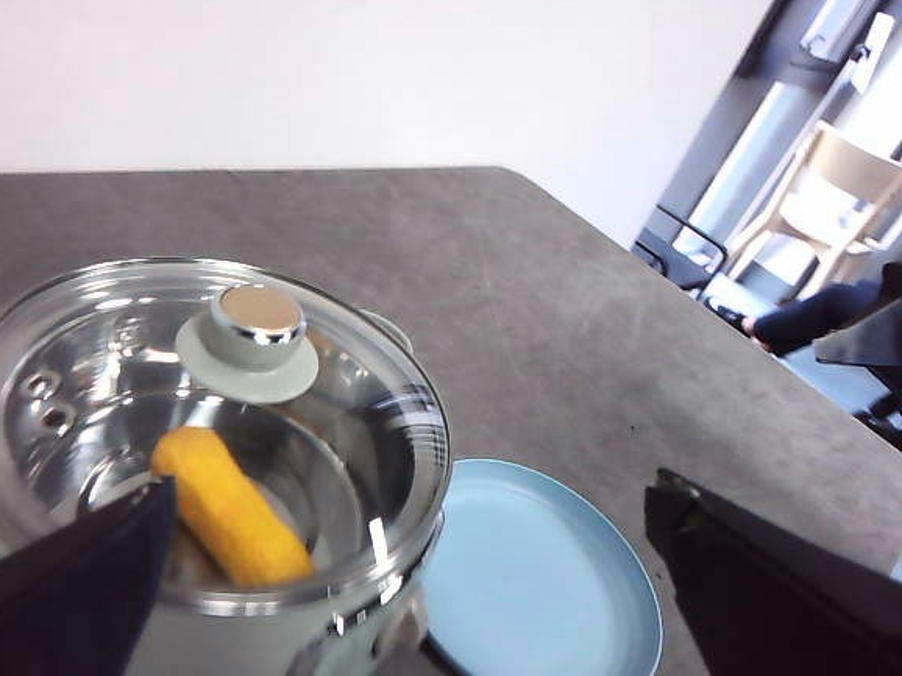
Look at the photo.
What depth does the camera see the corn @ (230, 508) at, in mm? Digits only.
368
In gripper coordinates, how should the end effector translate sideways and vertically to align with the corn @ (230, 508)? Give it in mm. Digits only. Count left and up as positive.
96, -133
